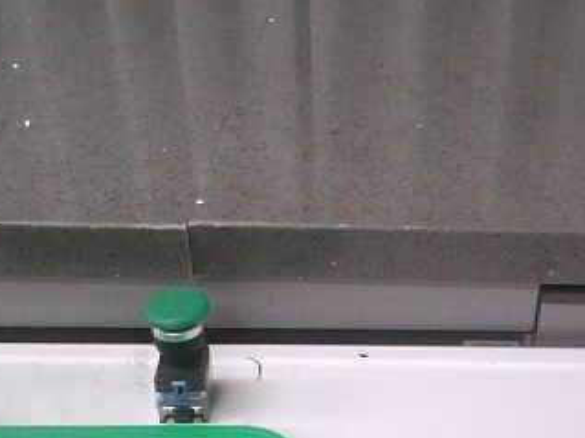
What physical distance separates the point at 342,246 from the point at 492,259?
0.10 meters

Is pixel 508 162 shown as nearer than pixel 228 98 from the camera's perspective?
Yes

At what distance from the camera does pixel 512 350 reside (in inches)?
23.65

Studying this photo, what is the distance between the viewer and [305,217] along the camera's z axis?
1.908 ft

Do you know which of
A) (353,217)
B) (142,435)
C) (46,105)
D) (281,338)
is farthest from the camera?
(46,105)

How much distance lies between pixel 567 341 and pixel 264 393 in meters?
0.21

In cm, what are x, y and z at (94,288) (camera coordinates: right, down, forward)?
(-12.9, 4.6, 60.8)

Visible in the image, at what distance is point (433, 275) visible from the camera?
0.58 metres

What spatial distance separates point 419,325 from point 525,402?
0.09 metres

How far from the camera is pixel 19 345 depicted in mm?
624

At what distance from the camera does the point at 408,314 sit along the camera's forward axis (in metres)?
0.61

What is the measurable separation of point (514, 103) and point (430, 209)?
0.21m

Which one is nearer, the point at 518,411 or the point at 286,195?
the point at 518,411

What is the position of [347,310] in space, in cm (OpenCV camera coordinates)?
(3.7, 6.2, 60.8)

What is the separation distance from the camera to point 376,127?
2.330 ft

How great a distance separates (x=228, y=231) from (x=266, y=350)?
0.300 feet

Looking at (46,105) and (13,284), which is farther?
(46,105)

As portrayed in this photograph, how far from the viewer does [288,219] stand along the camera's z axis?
0.58 metres

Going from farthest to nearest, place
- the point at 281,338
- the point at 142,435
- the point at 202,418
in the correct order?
the point at 281,338, the point at 202,418, the point at 142,435

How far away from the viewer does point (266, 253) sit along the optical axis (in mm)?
581

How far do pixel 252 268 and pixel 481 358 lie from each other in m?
0.16

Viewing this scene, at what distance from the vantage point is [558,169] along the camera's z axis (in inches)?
25.17

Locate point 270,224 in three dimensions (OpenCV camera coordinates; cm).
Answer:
(-1.4, 0.4, 57.3)
